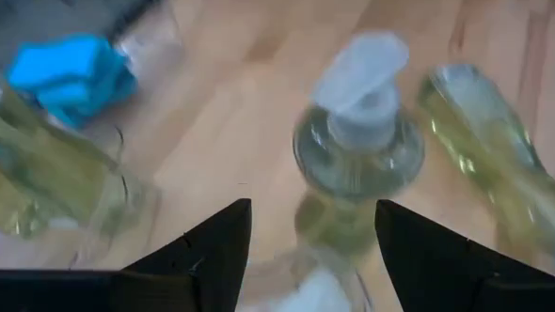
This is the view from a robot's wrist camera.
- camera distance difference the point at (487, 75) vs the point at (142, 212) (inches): 2.4
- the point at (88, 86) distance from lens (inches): 15.4
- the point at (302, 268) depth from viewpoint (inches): 12.3
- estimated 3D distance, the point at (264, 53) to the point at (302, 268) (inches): 13.4
